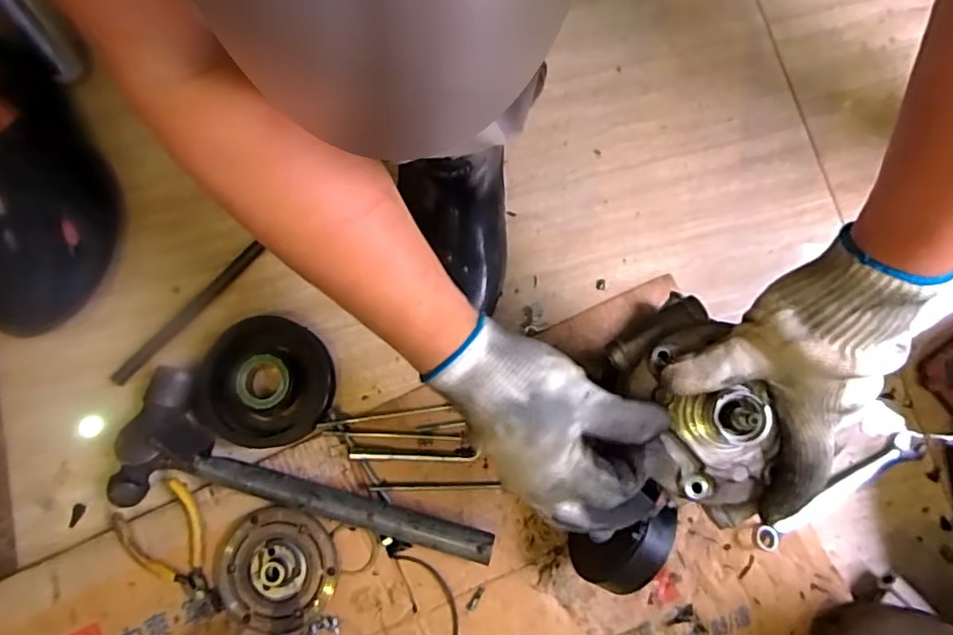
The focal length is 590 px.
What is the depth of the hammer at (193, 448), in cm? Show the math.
Opposite edges: (110, 477), (494, 537)
Actual span across the line of sight ≈ 32.5 cm
Span in pixels = √((494 − 110)² + (537 − 477)²) = 389 px
Distance = focal length × actual span / span in pixels = 590 × 32.5 / 389 = 49.3 cm
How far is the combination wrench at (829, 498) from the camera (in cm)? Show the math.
Opposite edges: (754, 544), (922, 435)
Actual span across the line of sight ≈ 16.7 cm
Span in pixels = √((922 − 754)² + (544 − 435)²) = 200 px
Distance = focal length × actual span / span in pixels = 590 × 16.7 / 200 = 49.3 cm
